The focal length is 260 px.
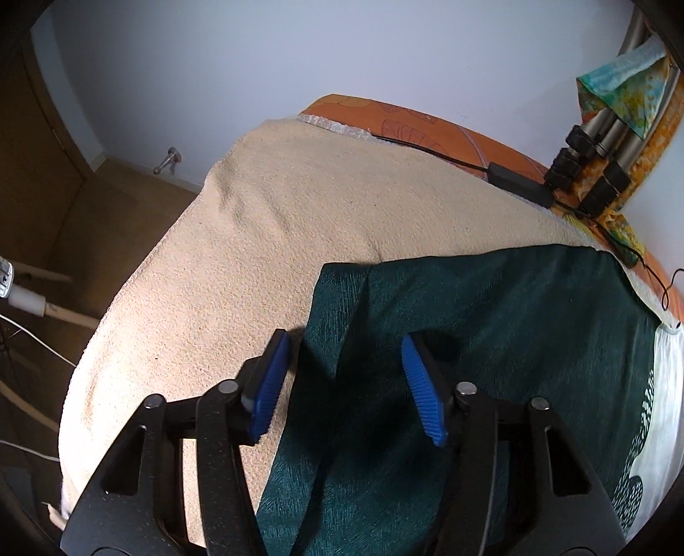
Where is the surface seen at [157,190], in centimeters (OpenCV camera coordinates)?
(-58.6, -25.2, 64.7)

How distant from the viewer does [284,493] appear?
8.0 cm

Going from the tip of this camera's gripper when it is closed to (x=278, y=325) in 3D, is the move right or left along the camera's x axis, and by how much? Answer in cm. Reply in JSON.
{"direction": "left", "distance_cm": 3.2}

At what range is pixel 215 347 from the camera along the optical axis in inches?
4.38

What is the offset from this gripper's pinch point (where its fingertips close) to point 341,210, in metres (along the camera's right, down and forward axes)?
(-0.002, -0.071, 0.019)

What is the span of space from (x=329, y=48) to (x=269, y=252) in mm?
238

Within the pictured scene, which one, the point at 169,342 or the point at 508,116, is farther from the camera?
the point at 508,116

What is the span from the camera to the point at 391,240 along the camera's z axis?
140 millimetres

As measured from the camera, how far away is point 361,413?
0.10 m

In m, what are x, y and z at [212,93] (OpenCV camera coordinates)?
(-0.212, -0.287, 0.314)

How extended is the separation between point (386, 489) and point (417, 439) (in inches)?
1.08

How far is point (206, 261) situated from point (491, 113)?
0.898 feet

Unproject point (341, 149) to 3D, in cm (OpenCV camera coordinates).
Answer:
(-0.1, -8.8, 17.5)

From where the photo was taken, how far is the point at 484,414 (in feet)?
0.20

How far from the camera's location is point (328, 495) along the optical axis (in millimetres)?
82

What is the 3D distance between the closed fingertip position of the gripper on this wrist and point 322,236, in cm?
5.8

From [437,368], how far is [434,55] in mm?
254

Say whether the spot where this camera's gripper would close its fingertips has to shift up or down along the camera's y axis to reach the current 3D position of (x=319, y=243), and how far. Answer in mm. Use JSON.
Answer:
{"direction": "up", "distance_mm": 51}

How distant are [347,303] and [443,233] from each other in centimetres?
6.9

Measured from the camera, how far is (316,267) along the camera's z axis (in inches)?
5.20

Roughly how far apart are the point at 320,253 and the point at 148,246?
2.212 ft

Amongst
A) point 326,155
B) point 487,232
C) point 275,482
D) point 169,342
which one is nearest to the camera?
point 275,482

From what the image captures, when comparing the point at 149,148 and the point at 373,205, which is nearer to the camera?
the point at 373,205

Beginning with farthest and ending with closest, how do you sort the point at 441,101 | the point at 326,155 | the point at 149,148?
the point at 149,148, the point at 441,101, the point at 326,155

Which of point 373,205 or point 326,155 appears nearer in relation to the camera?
point 373,205

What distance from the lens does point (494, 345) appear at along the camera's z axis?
114 mm

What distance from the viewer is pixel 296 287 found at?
0.416 ft
